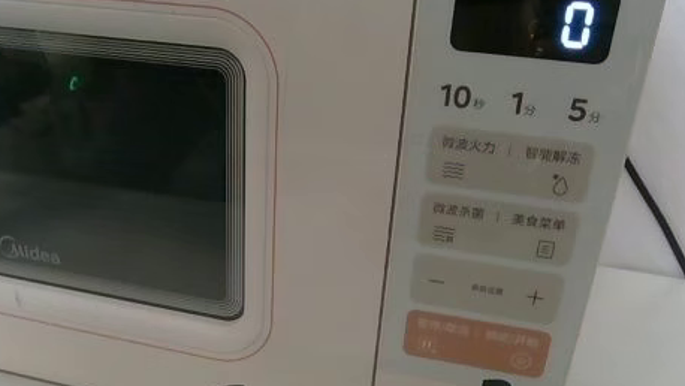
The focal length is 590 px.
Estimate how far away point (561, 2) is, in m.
0.193
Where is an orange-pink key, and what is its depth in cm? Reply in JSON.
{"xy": [479, 347], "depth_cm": 24.6}
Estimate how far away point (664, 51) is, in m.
0.447
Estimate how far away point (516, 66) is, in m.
0.204
